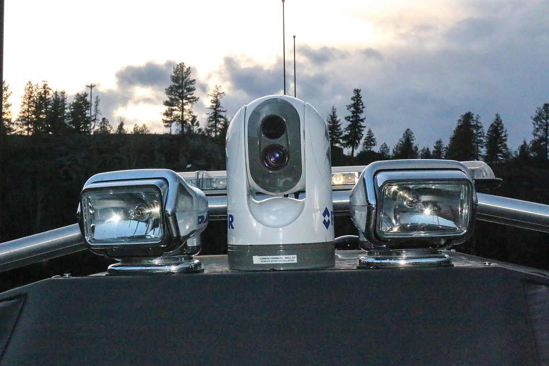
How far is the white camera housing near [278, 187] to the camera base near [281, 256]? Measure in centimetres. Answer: 12.9 cm
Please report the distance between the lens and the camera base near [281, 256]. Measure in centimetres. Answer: 149.7 cm
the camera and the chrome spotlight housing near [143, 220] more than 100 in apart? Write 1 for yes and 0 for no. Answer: 0
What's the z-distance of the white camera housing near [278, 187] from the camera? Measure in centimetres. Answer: 156.1 cm
